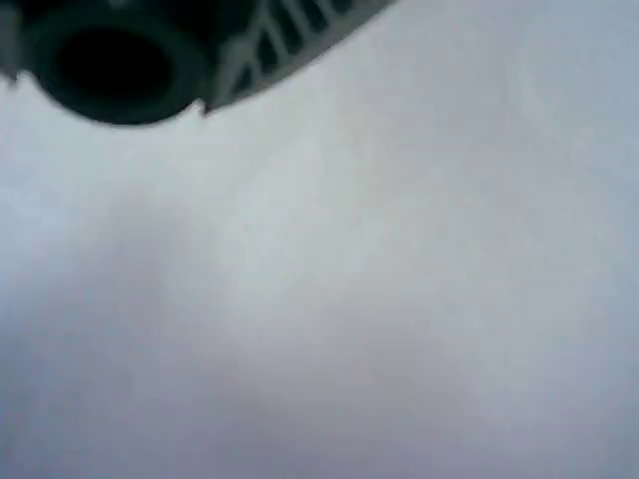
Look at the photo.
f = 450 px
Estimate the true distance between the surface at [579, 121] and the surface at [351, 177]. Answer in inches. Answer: 3.1 in.
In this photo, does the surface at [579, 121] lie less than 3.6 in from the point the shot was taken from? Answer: No.
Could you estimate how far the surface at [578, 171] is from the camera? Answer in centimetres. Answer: 16.1 cm.
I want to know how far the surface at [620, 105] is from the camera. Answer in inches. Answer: 5.9 in.
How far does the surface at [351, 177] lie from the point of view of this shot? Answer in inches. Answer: 6.5 in.
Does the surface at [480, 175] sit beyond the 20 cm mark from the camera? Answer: No.
